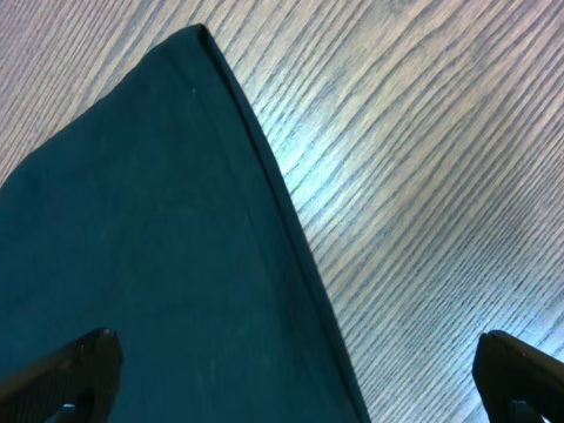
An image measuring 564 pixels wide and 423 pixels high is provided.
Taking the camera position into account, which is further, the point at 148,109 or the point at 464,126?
the point at 148,109

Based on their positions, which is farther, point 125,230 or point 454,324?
point 125,230

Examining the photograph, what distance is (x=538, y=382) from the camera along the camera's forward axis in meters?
0.069

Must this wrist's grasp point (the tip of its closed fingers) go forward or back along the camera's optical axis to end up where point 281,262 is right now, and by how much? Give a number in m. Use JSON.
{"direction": "forward", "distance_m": 0.119}

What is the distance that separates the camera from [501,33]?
0.617ft

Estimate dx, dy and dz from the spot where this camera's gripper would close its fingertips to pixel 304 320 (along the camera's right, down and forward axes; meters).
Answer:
(0.009, 0.026, 0.118)

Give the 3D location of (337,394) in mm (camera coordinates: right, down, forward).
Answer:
(32, 103, 213)

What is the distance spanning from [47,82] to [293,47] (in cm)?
15.4

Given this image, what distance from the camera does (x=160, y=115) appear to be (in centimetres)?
22.3

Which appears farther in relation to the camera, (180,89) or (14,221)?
(14,221)

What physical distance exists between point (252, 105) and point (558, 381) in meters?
0.187

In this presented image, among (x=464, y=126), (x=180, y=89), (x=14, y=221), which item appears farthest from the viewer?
(x=14, y=221)

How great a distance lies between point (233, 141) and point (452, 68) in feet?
0.405

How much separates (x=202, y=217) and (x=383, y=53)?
0.440 feet

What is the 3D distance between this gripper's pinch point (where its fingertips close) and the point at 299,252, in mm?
119

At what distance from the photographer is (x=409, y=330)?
20.5 cm

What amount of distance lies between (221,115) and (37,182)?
0.408 ft

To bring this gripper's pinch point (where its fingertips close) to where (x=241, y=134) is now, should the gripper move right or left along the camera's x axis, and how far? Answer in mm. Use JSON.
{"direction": "left", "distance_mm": 26}

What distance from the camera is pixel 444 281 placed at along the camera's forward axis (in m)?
0.200

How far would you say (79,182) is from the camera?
9.18 inches

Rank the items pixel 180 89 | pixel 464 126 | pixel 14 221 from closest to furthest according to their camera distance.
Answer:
pixel 464 126 < pixel 180 89 < pixel 14 221

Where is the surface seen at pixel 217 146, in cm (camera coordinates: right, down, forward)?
(-3.6, -3.7, 21.8)

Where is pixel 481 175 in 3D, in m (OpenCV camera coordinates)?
(0.104, -0.019, 0.194)

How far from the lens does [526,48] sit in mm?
186

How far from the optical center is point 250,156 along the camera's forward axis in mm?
215

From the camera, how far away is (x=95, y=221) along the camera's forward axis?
0.233 meters
